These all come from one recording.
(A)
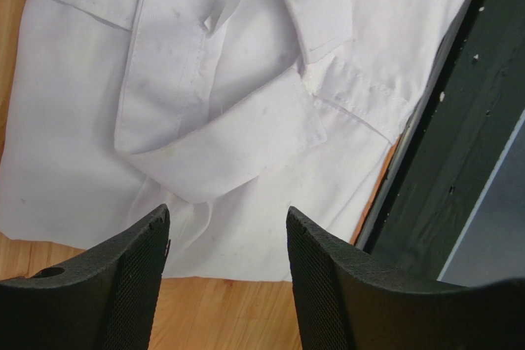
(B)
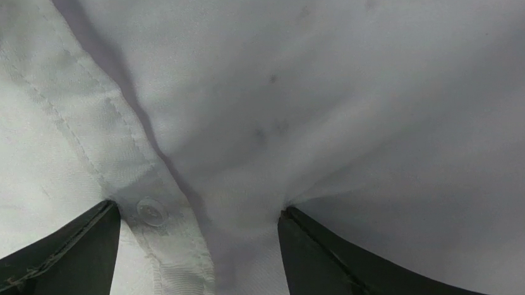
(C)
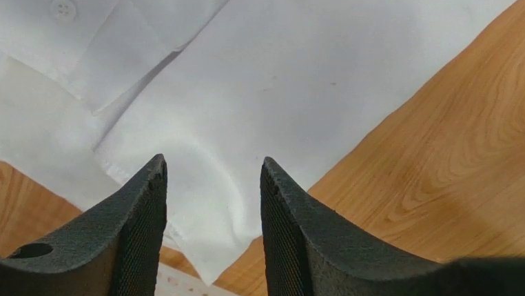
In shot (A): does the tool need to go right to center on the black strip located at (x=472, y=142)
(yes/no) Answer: Yes.
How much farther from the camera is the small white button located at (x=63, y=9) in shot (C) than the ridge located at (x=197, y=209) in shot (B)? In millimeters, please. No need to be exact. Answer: 68 millimetres.
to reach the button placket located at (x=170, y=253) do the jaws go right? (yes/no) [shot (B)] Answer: No.
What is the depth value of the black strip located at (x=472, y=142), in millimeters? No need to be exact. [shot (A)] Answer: Approx. 303 millimetres.
